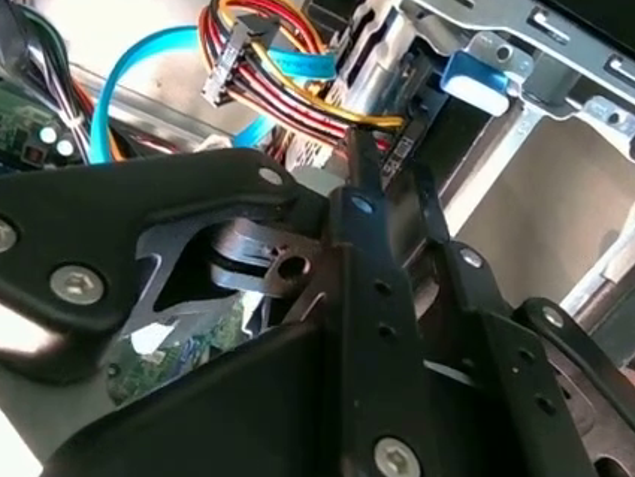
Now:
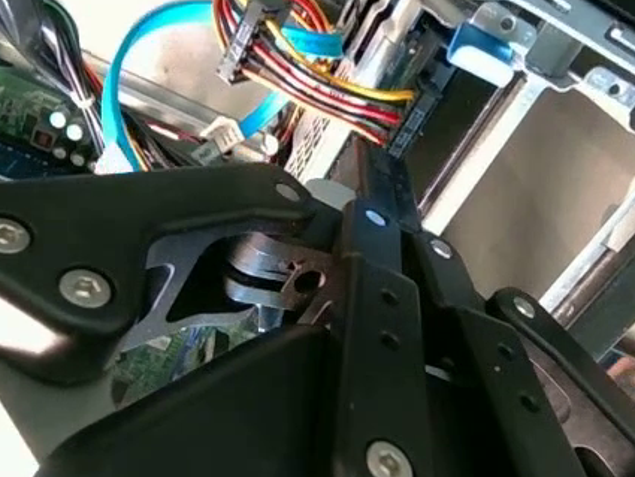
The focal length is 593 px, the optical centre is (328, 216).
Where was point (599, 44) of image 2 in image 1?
[598, 74]
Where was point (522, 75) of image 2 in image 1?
[519, 103]
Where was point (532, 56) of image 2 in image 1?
[529, 84]
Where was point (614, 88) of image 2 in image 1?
[614, 117]
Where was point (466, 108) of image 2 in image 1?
[462, 134]
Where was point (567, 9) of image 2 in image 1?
[565, 40]
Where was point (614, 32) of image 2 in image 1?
[614, 63]
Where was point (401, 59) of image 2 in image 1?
[394, 82]
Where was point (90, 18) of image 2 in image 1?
[81, 32]
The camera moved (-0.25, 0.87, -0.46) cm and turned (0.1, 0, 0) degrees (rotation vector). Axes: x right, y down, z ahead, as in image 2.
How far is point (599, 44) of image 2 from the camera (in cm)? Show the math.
Match in image 1: (598, 74)
Lens distortion: small
Corrected for the turn = (598, 74) rotated by (-0.1, 0, 0) degrees = (598, 75)
Parallax in y = 75 - 44 = 31 px
Pixels from centre = 75 - 216 = -141 px
Depth = (focal length · move down - pixels from centre · move ahead) / parallax = (593 · 0.87 - (-141) · (-0.46)) / 31 = (515.91 - 64.86) / 31 = 451.05 / 31 = 14.6 cm
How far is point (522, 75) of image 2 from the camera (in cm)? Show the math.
Match in image 1: (519, 103)
Lens distortion: small
Corrected for the turn = (519, 103) rotated by (-0.1, 0, 0) degrees = (519, 104)
Parallax in y = 104 - 75 = 29 px
Pixels from centre = 104 - 216 = -112 px
Depth = (focal length · move down - pixels from centre · move ahead) / parallax = (593 · 0.87 - (-112) · (-0.46)) / 29 = (515.91 - 51.52) / 29 = 464.39 / 29 = 16.0 cm
